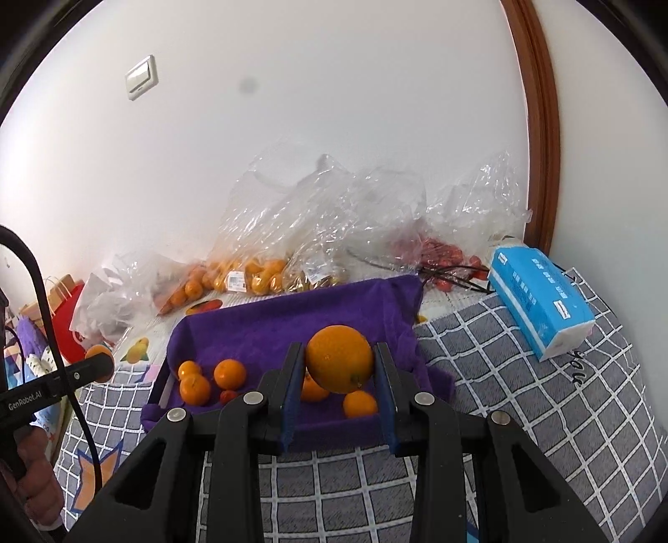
If a robot cleared objects in order of distance from the camera, farthest first, would the round orange seen at column 339, row 357 be cleared before the blue tissue pack?
A) yes
B) no
B)
Suppose a toy car drives from the blue tissue pack straight to the photo's left side. Does it have to cross the middle of the photo?
A) no
B) yes
B)
If this were one lens of a stereo pair, which would show the larger disparity between left and right images: the round orange seen at column 339, row 357 or the blue tissue pack?
A) the round orange
B) the blue tissue pack
A)
Suppose each object is pasted where the other one was. Is the round orange seen at column 339, row 357 now to the left or right of the blue tissue pack?
A) right
B) left
A)
